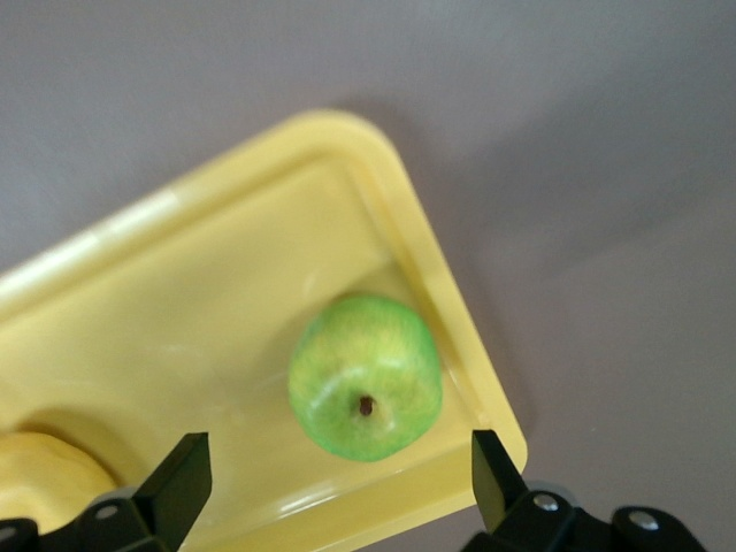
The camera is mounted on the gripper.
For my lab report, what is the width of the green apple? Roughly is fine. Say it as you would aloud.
eight centimetres
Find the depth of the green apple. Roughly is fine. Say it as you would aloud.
twenty-two centimetres
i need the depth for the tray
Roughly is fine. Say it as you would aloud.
twenty-six centimetres
